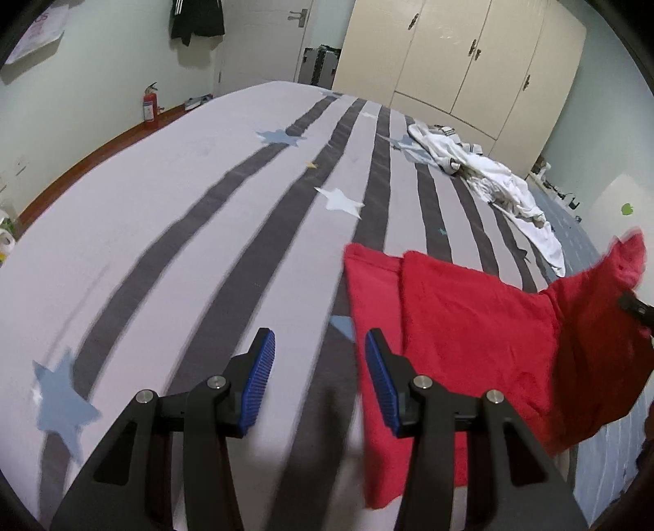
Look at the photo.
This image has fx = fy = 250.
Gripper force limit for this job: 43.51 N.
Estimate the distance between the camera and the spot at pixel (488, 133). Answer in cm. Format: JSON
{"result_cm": 118.9}
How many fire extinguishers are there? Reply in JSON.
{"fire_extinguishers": 1}
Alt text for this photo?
A gripper with blue-tipped jaws over a striped, star-patterned bed with a red cloth on it.
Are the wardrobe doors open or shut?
Shut
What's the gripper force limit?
The gripper force limit is 43.51 N.
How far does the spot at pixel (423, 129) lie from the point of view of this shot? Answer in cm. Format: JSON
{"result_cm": 61.8}
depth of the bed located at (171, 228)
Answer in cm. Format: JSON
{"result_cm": 22.9}
